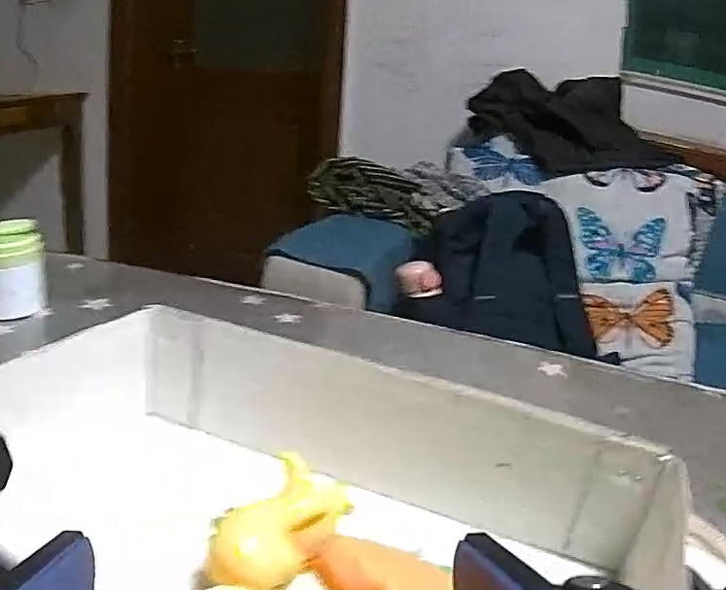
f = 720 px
**Which is closer to where the photo was taken from, the point at (238, 467) or the point at (400, 10)?**
point at (238, 467)

**Less than 3 m between the lens and the point at (665, 315)? True or false?**
True

**what is distance between the point at (286, 146) and the point at (703, 276)
Use metres. Round it. Leave out the unit.**
1.4

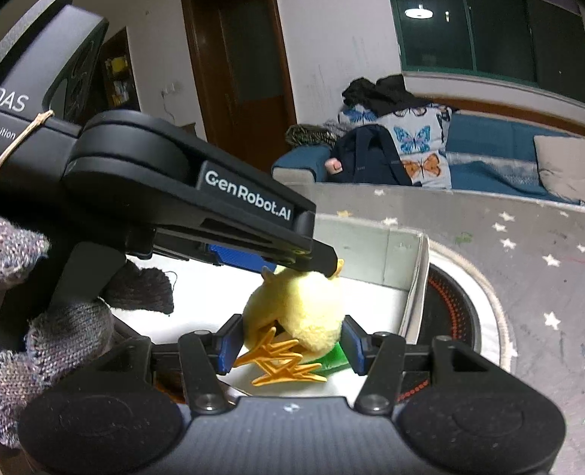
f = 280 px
**Which is closer to where the photo was taken from, the point at (447, 57) or the point at (431, 357)?**
point at (431, 357)

**Less than 0.1 m between the lens and the point at (460, 361)? True or false?**
True

**what is distance between the point at (370, 133) and the point at (447, 57)
Use metres. Round it. Leave out the unit.**
1.6

